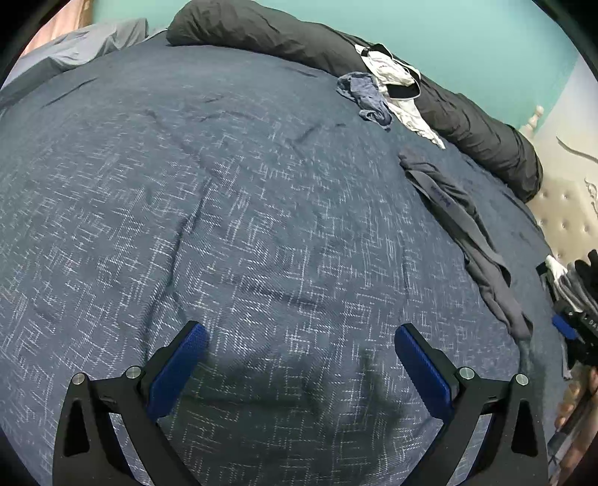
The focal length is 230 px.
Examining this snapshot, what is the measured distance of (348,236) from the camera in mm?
187

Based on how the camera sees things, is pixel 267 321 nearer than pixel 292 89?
Yes

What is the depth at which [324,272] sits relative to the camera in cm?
16.2

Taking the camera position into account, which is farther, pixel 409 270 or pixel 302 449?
pixel 409 270

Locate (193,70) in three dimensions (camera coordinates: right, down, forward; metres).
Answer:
(-0.221, -0.386, 0.325)

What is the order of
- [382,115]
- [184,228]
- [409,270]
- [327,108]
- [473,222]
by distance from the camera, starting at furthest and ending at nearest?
[382,115] > [327,108] > [473,222] > [409,270] > [184,228]

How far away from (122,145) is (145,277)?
0.489 ft

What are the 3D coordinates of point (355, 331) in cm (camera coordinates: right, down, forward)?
(3.9, 5.2, 15.0)

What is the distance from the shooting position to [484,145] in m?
0.624

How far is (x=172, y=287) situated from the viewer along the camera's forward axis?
123 mm

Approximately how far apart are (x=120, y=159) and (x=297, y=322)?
204mm

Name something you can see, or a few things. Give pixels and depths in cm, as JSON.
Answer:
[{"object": "blue bedspread", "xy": [224, 209], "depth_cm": 15.9}, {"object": "grey garment", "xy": [464, 239], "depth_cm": 24.9}]

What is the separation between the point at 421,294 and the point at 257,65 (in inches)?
24.17

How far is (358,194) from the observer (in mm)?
226

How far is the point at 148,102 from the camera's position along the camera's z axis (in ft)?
0.696

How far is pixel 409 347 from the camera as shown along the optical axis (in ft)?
0.294

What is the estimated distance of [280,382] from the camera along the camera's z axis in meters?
0.119

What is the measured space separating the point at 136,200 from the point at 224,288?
95 millimetres
